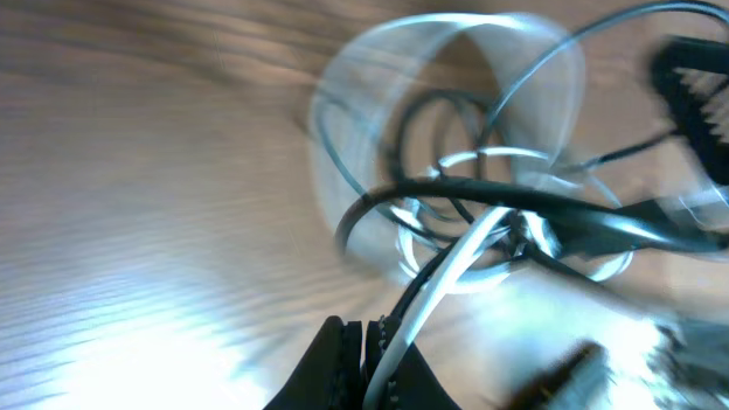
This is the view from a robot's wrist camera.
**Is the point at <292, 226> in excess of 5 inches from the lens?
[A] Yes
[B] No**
A

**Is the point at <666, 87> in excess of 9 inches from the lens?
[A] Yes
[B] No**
B

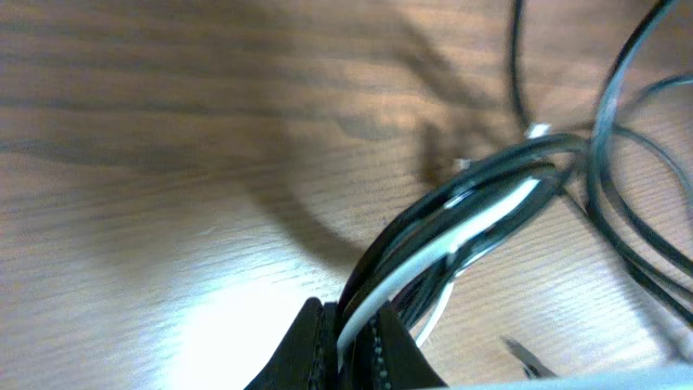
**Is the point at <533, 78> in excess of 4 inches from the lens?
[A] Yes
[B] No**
A

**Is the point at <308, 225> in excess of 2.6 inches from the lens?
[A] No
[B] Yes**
B

